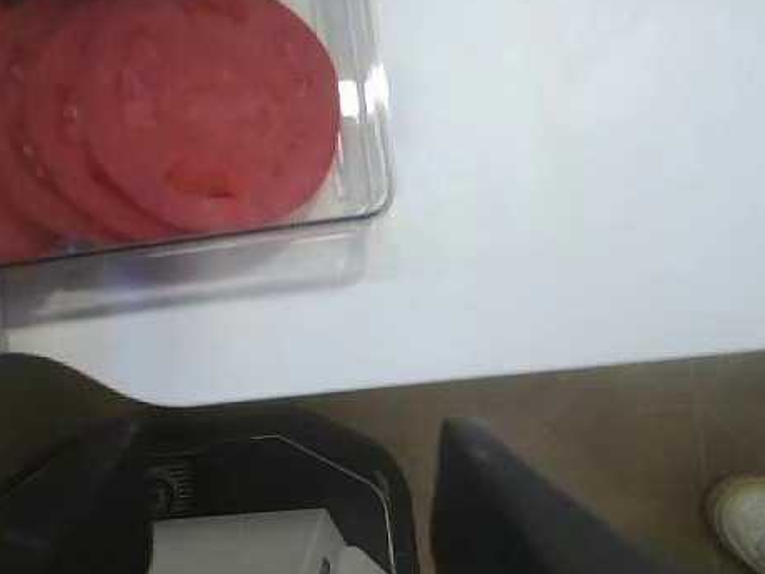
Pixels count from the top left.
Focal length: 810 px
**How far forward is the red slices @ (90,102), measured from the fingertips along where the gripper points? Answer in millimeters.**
~143 mm

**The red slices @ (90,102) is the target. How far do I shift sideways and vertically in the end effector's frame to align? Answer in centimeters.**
5.8 cm to the left, 4.4 cm up

